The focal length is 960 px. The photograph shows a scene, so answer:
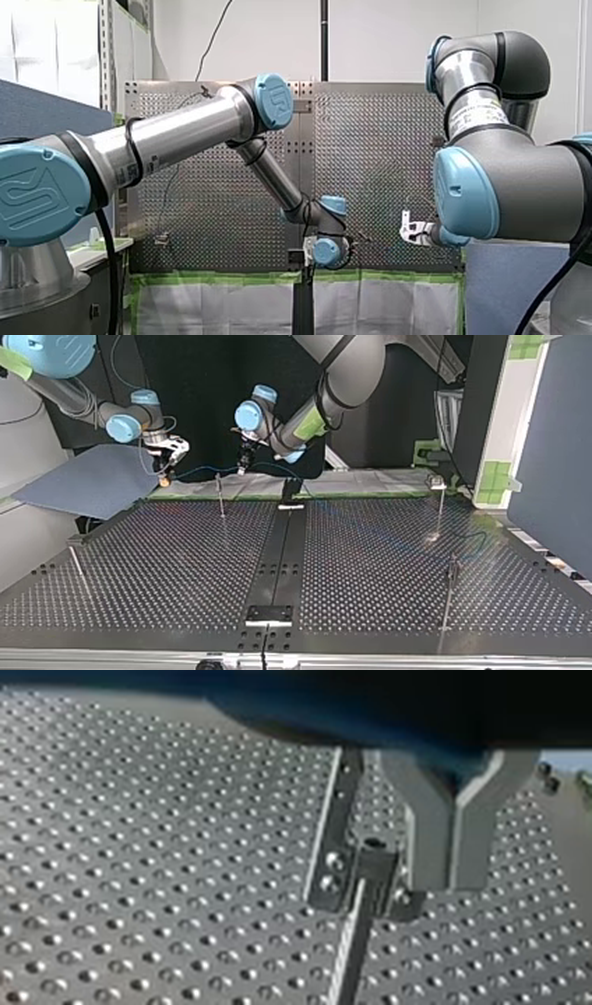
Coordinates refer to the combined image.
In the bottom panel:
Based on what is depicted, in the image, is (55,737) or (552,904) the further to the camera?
(55,737)

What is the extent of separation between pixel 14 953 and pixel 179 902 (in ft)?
0.257

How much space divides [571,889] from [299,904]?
6.56 inches

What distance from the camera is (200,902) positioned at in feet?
1.477

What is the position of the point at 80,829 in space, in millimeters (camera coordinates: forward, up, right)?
(495, 4, -108)

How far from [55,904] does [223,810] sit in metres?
0.139

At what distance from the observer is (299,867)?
49.5 centimetres

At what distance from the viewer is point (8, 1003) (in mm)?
360

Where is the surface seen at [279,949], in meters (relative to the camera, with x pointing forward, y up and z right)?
(0.421, -0.049, -0.007)

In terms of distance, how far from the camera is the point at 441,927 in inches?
18.36

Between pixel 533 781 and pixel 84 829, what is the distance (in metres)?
0.333

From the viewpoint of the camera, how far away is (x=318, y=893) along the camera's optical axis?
9.88 inches

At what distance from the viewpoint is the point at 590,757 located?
2.549ft

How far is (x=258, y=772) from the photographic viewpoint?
0.601 m

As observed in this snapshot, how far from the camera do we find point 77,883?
0.443 metres

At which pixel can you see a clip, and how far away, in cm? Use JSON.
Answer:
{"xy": [352, 899], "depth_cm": 25.3}

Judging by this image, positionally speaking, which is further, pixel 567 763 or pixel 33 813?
pixel 567 763

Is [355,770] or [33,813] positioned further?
[33,813]
